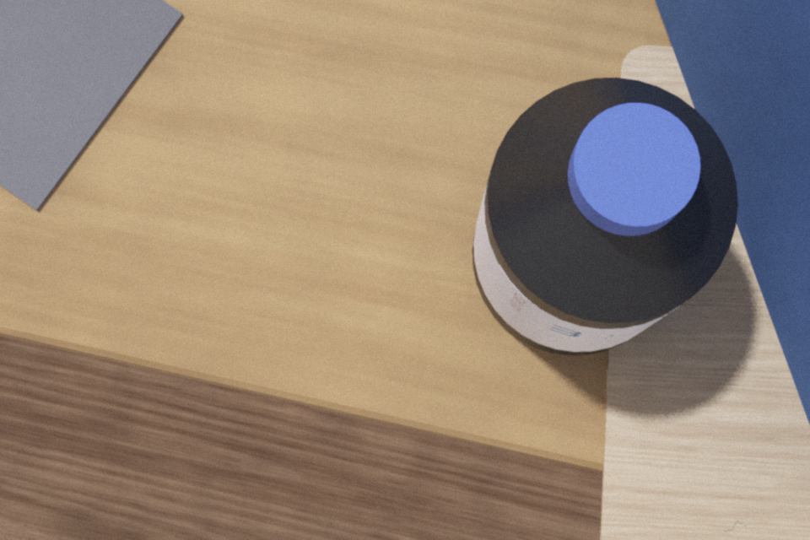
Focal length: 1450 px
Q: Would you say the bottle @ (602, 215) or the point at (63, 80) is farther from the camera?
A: the point at (63, 80)
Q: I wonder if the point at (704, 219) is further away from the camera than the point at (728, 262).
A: no
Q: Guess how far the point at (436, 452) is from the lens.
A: approximately 135.2 centimeters
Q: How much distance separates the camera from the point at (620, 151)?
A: approximately 34.4 centimeters
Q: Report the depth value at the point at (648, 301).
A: approximately 37.5 centimeters
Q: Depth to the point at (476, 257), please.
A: approximately 45.3 centimeters
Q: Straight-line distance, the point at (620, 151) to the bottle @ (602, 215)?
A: approximately 1.6 centimeters
